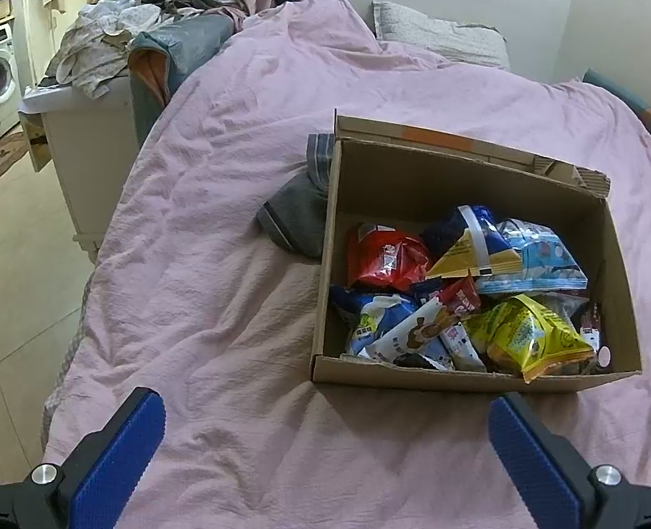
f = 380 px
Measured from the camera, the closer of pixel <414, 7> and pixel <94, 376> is pixel <94, 376>.
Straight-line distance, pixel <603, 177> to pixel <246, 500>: 44.7 cm.
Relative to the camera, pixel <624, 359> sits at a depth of 25.4 cm.
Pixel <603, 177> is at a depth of 32.1 cm.
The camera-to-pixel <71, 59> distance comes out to 61.5 cm.
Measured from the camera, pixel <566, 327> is 24.9 cm away.
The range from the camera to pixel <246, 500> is 21.9 cm.
